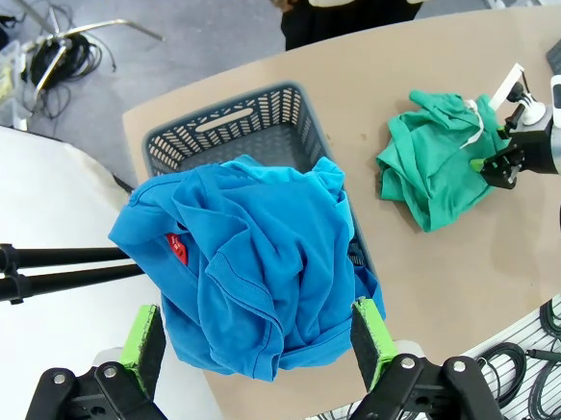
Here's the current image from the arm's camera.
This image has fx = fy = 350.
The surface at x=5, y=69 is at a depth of 57 inches.
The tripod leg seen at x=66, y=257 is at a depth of 17 inches.
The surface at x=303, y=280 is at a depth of 13 inches.
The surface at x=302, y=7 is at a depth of 28 inches.
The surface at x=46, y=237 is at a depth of 31 inches.
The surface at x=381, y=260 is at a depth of 21 inches.
